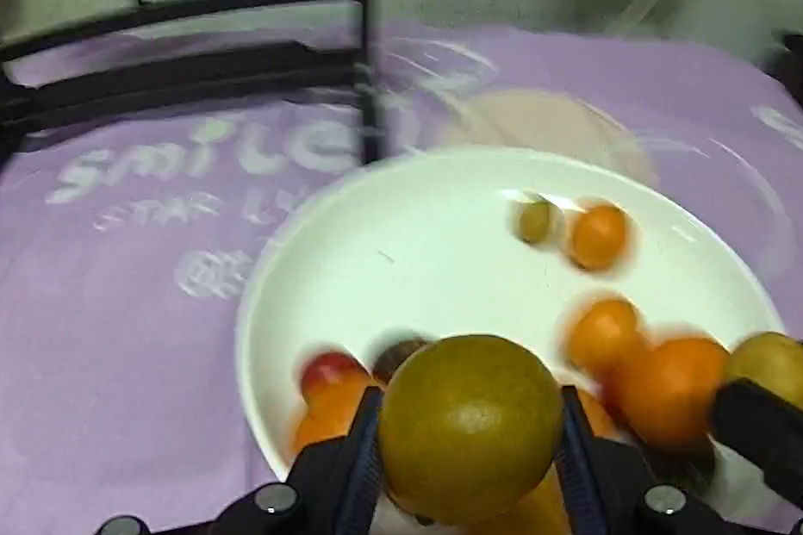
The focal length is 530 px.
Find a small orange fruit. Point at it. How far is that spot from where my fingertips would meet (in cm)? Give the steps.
Where the fingertips would meet: at (466, 402), depth: about 13.1 cm
Small orange fruit: at (599, 236), depth: about 27.1 cm
Forward = object depth - fingertip depth = 27.1 - 13.1 = 14.0 cm
Right of the fingertips: about 6.9 cm
Down from the fingertips: about -4.9 cm
Distance = sqrt(forward^2 + right^2 + down^2) = sqrt(14.0^2 + 6.9^2 + (-4.9)^2) = 16.4 cm
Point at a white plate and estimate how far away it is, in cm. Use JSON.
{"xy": [407, 244], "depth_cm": 29.0}
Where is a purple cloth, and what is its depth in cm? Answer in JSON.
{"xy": [20, 376], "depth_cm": 20.0}
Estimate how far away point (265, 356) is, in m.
0.208
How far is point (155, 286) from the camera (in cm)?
25.2
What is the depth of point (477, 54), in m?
0.460
